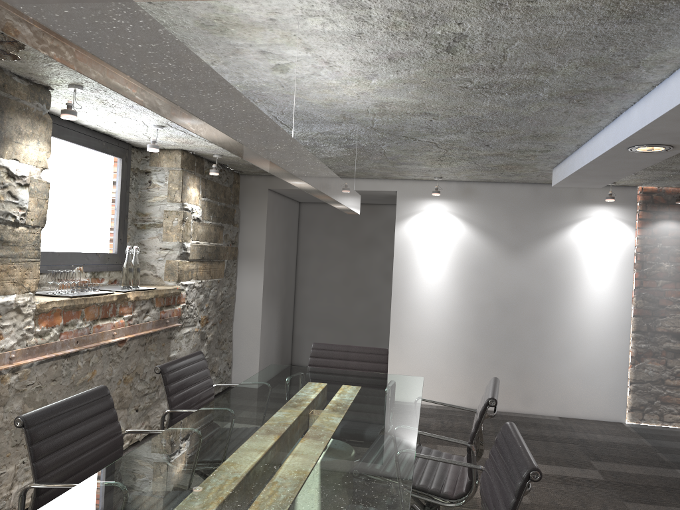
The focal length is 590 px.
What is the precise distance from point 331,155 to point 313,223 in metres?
2.74

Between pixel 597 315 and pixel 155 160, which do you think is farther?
pixel 597 315

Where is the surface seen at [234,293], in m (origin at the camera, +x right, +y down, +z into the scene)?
(-1.06, 0.38, 5.87)

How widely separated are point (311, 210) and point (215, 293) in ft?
7.23

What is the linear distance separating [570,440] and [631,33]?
367 centimetres

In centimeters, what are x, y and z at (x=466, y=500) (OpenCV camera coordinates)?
(51, 98, 235)

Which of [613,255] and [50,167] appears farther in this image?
[613,255]

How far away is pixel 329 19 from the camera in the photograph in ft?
6.33

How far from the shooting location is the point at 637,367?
512 centimetres

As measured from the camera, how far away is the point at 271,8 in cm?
186

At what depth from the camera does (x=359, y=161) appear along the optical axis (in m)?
4.74

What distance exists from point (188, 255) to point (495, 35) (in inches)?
133

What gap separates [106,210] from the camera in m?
4.27

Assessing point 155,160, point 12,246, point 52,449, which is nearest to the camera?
point 52,449

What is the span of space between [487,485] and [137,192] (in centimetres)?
365

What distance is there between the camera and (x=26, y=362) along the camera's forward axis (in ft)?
9.29

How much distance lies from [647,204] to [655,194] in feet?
0.63

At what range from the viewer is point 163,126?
149 inches

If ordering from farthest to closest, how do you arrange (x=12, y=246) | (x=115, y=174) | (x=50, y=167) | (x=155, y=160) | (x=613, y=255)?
(x=613, y=255) → (x=155, y=160) → (x=115, y=174) → (x=50, y=167) → (x=12, y=246)

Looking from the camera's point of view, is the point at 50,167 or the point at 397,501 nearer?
the point at 397,501

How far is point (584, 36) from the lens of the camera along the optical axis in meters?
1.96

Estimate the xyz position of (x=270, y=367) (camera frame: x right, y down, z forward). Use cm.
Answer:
(-40, 65, 343)

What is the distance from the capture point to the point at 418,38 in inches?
80.6
